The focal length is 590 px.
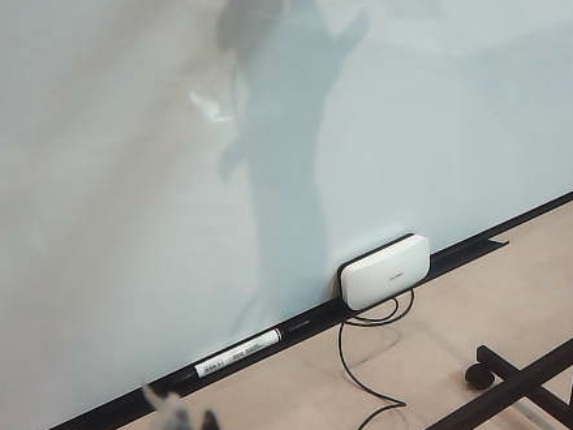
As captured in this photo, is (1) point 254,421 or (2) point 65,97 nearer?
(2) point 65,97

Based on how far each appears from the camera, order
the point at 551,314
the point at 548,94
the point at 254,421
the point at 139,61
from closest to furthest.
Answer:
the point at 139,61 < the point at 548,94 < the point at 254,421 < the point at 551,314

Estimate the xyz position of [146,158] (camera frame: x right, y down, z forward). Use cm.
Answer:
(-13.1, -5.3, 54.6)

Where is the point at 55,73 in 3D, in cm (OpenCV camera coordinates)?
(-19.1, -11.7, 47.5)

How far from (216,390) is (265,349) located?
92.1cm

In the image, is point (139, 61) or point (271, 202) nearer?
point (139, 61)

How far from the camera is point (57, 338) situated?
568 millimetres

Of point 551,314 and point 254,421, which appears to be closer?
point 254,421

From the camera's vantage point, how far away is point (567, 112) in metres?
0.844

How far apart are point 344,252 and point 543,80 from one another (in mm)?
352

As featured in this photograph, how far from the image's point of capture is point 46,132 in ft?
1.606

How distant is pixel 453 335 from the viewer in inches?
64.56

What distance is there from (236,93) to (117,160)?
131 millimetres

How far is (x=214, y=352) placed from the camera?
677mm

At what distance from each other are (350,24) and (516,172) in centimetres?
36.6

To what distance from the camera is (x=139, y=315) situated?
1.991 feet

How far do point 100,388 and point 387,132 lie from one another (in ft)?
1.386

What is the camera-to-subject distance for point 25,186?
497 millimetres

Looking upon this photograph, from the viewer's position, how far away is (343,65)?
2.035 ft

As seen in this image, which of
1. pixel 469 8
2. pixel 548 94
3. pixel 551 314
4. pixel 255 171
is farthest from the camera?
pixel 551 314

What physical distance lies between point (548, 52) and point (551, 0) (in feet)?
0.215

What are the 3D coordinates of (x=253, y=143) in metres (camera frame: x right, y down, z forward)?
(-0.034, -0.073, 0.600)

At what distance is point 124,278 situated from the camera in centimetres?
58.1
